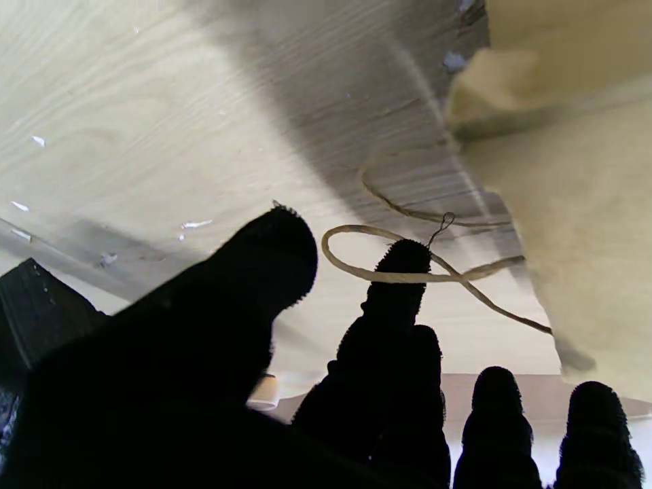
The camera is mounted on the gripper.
Q1. Depth of the spot at pixel <73, 319> from the viewer, in mm?
A1. 281 millimetres

Q2. At what distance from the camera does the spot at pixel <210, 185> appear, in mm?
A2. 256 millimetres

Q3. The spot at pixel <500, 345> is how far from the camera, in mm?
A3. 345 millimetres

Q4. The spot at pixel <492, 341> further away than the spot at pixel <6, 417>? Yes or no?
A4. yes

Q5. Kindly provide the distance between the spot at pixel <73, 319> and the spot at pixel <500, 345>. (in mm)
A5. 355 millimetres

